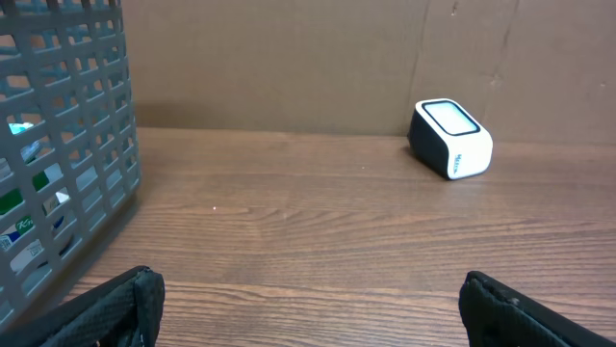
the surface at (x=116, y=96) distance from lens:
31.1cm
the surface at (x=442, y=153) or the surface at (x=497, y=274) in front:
the surface at (x=497, y=274)
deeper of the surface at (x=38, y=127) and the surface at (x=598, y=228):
the surface at (x=598, y=228)
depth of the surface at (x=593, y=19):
50.8cm
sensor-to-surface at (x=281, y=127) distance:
64.5cm
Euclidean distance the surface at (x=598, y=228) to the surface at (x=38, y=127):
58.5cm
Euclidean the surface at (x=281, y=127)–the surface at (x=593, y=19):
56.2cm
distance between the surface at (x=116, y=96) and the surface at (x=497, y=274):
42.7cm
